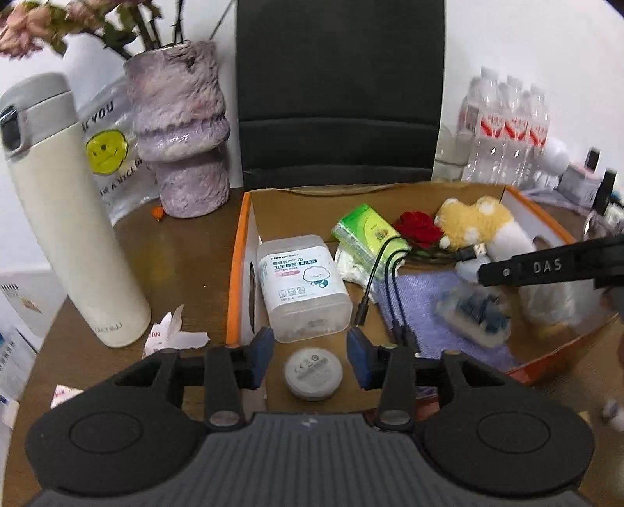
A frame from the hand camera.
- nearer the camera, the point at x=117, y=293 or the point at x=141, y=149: the point at x=117, y=293
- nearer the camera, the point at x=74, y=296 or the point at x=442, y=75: the point at x=74, y=296
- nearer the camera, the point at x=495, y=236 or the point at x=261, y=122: the point at x=495, y=236
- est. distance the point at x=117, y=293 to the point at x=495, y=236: 37 cm
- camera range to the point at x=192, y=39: 30 cm
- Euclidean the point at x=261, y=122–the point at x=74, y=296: 27 cm
